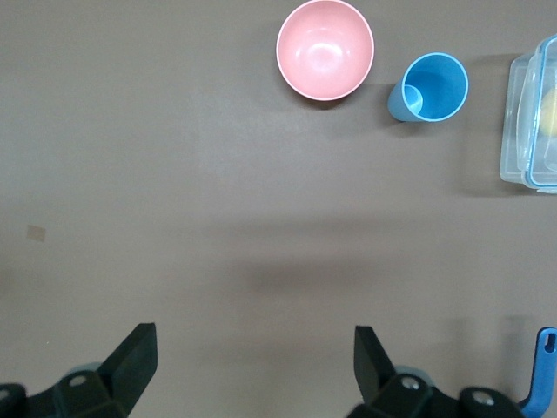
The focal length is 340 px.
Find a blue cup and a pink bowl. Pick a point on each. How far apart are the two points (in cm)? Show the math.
Blue cup: at (430, 93), depth ≈ 49.5 cm
Pink bowl: at (325, 48), depth ≈ 50.2 cm
Difference across the image ≈ 16.9 cm
Depth difference = 50.2 - 49.5 = 0.7 cm
Straight-line distance = sqrt(difference across the image^2 + depth difference^2) = sqrt(16.9^2 + 0.7^2) = 16.9 cm
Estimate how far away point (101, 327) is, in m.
0.575
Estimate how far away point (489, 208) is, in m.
0.543
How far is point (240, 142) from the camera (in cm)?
53.5
